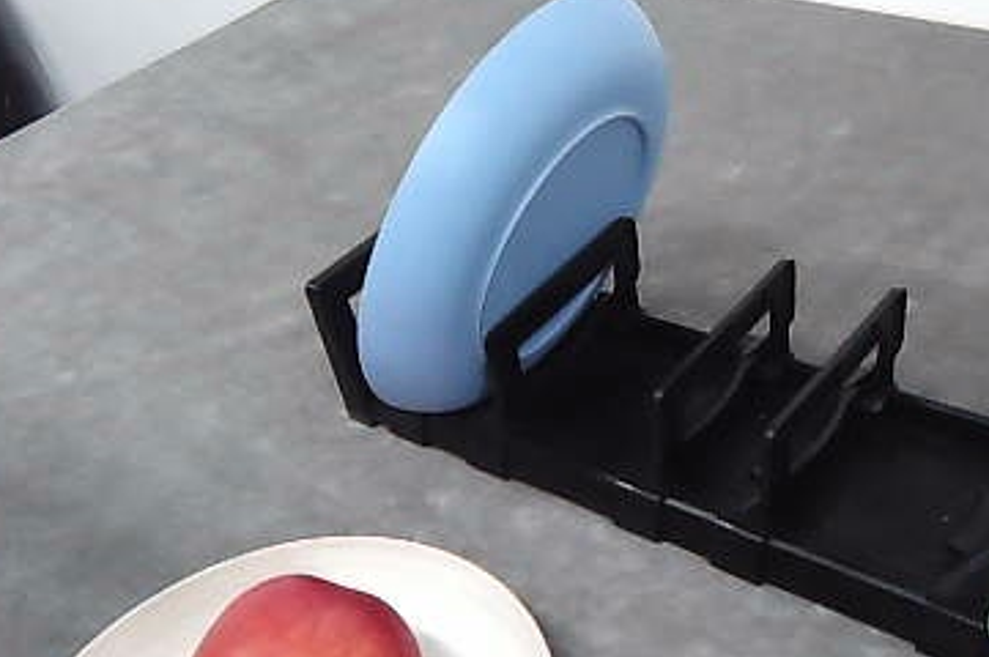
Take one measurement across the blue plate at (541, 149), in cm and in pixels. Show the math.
Real size ≈ 18.1 cm
Edge pixels: (363, 368), (650, 30)
Size in pixels = √((650 - 363)² + (368 - 30)²) = 443 px
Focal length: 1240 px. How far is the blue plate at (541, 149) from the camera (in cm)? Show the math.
Depth = focal length · real size / size in pixels = 1240 · 18.1 / 443 = 50.7 cm
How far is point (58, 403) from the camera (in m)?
0.65
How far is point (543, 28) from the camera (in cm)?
46.5
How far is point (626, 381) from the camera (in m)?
0.59
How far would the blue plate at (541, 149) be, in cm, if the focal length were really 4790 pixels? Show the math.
Depth = focal length · real size / size in pixels = 4790 · 18.1 / 443 = 195.7 cm
